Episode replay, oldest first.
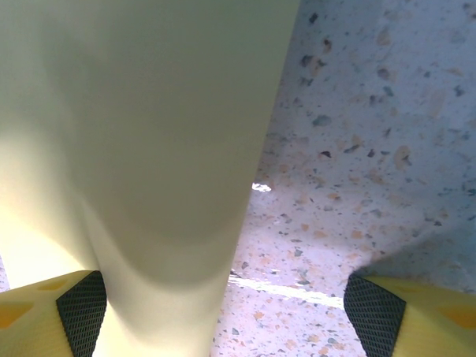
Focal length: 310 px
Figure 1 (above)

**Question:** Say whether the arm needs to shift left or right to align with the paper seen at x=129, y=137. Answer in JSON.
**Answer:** {"estimate": "left"}

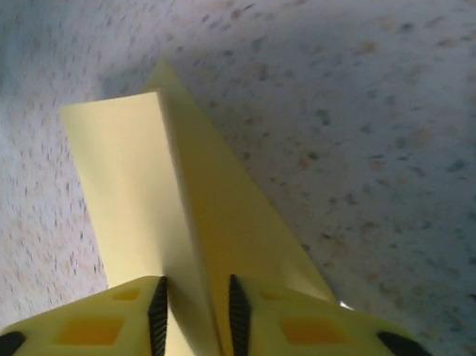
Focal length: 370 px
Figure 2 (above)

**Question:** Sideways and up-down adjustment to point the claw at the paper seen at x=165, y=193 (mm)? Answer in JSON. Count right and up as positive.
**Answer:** {"right_mm": -8, "up_mm": 27}

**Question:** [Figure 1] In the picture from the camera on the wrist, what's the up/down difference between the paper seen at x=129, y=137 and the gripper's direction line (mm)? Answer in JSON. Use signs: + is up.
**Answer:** {"up_mm": 45}

